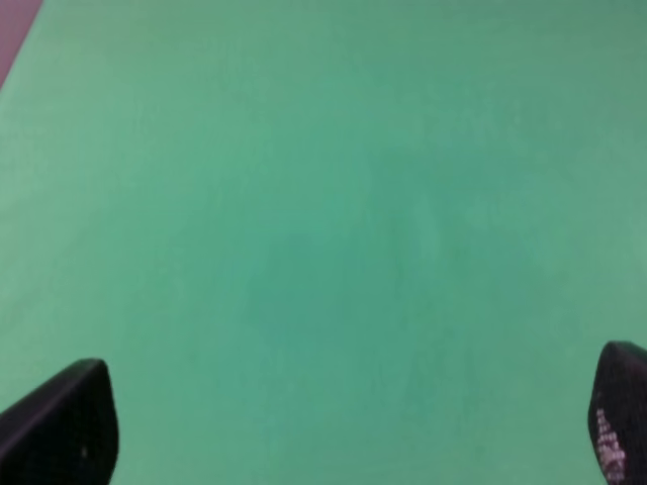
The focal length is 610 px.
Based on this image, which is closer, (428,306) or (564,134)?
(428,306)

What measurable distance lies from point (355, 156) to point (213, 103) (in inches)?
4.49

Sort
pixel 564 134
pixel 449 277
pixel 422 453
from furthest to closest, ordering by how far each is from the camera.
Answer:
pixel 564 134
pixel 449 277
pixel 422 453

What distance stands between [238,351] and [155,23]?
0.292 m

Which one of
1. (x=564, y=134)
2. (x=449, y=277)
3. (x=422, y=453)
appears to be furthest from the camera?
(x=564, y=134)

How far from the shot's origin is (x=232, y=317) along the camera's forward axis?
367 millimetres

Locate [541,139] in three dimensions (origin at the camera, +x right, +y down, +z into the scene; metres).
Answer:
(0.158, -0.071, 0.446)

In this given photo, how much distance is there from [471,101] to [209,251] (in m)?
0.227

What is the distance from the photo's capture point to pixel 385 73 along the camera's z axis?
0.479m

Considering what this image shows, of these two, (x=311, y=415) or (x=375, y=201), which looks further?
(x=375, y=201)

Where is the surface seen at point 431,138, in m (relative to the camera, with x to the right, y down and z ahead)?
(0.079, -0.072, 0.445)

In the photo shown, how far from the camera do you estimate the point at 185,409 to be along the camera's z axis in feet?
1.108

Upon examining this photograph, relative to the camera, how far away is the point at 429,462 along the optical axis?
325 mm

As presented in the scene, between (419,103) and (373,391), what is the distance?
225 millimetres

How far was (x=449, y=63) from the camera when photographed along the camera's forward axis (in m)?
0.486

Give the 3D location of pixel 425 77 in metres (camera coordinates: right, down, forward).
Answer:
(0.080, -0.125, 0.477)

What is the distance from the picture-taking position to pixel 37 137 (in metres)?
0.437

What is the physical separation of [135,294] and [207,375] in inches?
2.74

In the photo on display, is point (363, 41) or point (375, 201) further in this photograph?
point (363, 41)

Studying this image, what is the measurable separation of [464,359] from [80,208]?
26.2 cm

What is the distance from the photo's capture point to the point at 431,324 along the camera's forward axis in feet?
1.204

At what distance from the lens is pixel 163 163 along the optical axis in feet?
1.401

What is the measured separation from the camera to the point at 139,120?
1.465 feet
